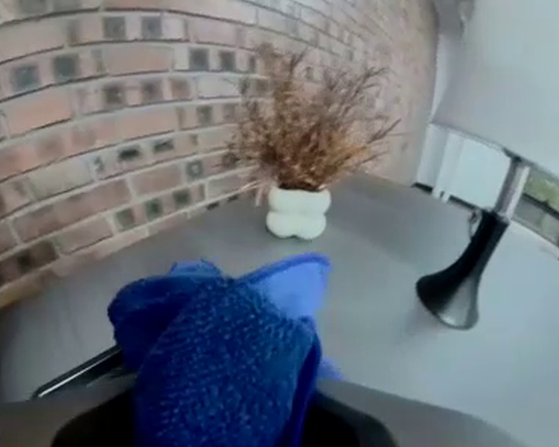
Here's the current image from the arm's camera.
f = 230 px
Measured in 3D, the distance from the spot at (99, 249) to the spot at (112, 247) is 31 mm.
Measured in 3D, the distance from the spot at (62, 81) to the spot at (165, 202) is 320 mm.
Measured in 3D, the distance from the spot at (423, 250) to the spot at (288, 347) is 415 mm.
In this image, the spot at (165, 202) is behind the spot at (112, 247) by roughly 76 mm.
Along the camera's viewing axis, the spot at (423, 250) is 398 mm out.
